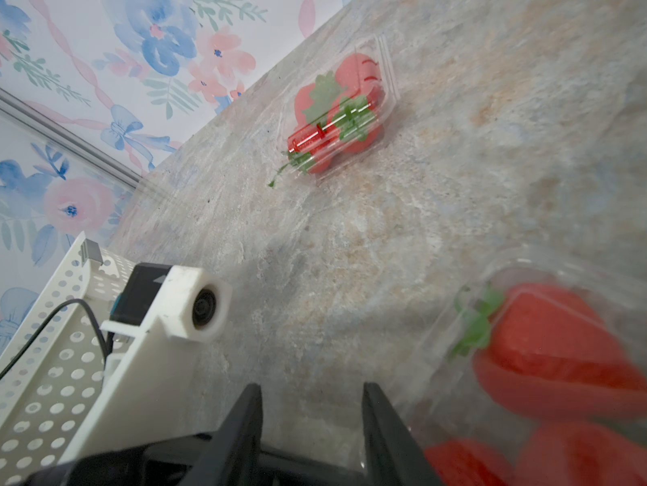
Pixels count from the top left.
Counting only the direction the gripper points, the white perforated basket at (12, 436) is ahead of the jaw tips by 5.8 centimeters.
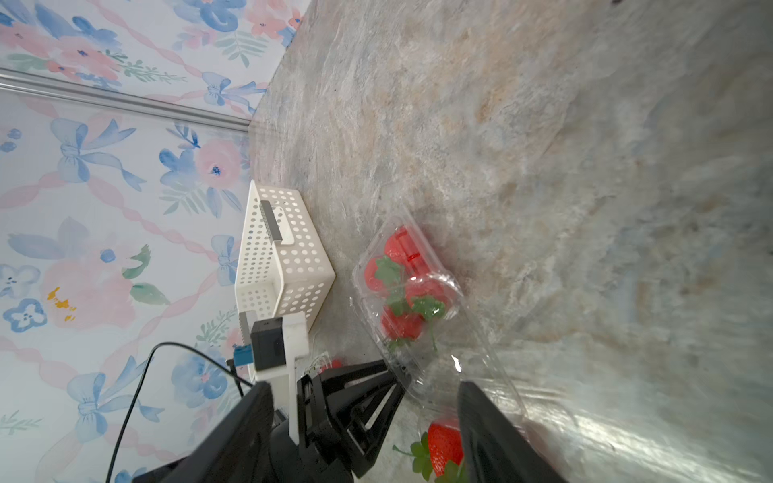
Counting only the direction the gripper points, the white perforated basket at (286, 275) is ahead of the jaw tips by 23.2 centimeters.
